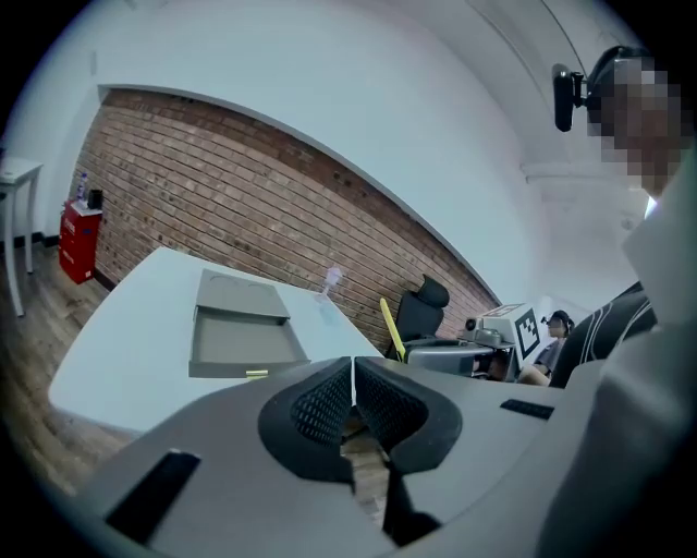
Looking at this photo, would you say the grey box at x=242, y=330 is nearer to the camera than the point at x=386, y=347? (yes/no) Yes
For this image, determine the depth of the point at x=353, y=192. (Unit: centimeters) 86.3 centimeters
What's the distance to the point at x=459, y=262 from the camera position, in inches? 48.9 inches
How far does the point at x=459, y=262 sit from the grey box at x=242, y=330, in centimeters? 151.1 centimeters
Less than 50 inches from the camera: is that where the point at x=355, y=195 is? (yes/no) Yes
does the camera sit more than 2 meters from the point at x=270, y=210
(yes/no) No
